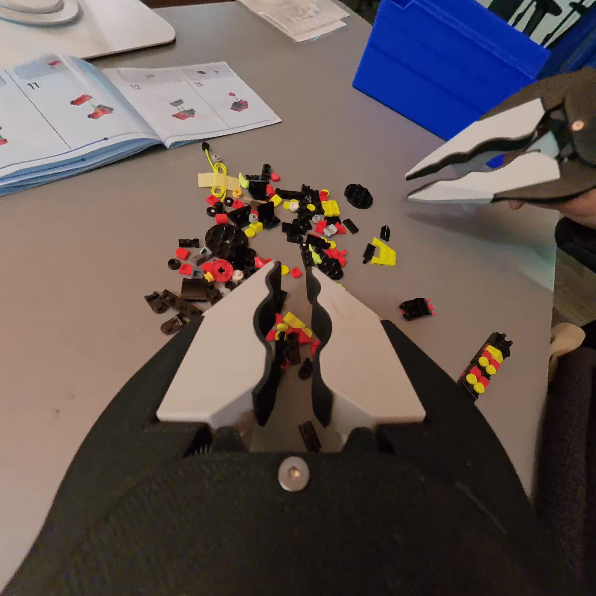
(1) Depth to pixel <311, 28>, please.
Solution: approximately 0.415 m
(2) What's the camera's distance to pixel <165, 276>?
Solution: approximately 0.178 m
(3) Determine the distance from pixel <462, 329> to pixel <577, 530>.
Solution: approximately 0.140 m
